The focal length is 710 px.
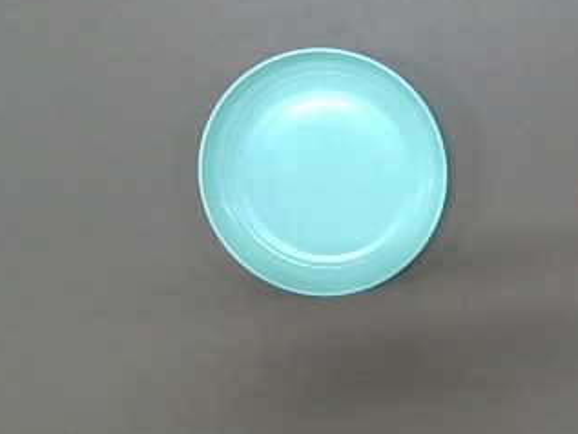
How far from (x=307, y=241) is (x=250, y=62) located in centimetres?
15.3

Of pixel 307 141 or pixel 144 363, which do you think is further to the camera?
pixel 144 363

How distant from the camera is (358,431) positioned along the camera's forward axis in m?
0.622

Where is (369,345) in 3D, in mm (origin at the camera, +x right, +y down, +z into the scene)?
(70, 110, 607)

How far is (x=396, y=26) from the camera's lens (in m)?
0.558

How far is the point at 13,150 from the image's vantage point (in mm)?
631

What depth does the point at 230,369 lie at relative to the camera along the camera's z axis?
63.2cm

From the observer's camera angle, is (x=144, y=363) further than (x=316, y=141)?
Yes

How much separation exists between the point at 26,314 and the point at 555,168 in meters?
0.469

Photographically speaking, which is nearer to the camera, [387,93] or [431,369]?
[387,93]

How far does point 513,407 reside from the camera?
59.4cm

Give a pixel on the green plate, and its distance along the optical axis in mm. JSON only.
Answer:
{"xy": [321, 170], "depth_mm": 584}

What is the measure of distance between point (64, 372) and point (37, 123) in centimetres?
21.8

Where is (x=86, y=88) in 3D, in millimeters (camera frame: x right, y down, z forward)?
(-163, -106, 611)

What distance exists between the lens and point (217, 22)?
58.2 centimetres

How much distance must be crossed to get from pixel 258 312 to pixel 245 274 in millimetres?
35

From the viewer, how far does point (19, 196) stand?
0.637 metres

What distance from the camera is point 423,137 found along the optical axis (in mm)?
555
